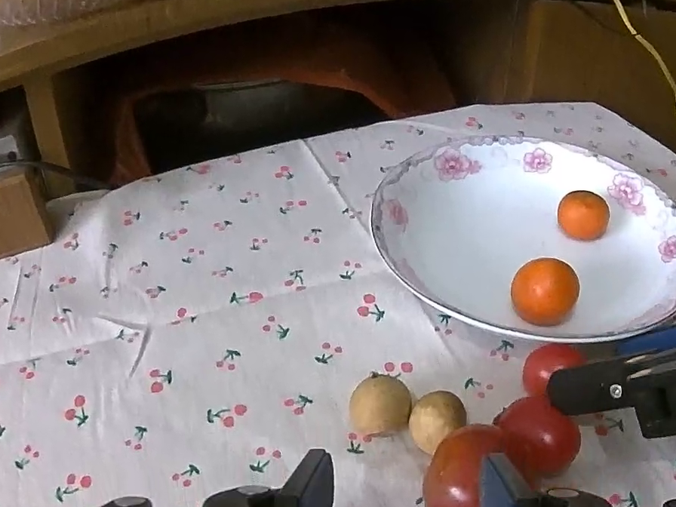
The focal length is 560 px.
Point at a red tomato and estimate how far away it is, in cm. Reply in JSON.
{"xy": [549, 437], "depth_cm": 20.2}
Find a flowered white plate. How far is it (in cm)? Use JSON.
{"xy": [461, 213], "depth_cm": 33.3}
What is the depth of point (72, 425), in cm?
23.2
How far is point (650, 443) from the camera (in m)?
0.235
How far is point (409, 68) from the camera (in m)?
0.535
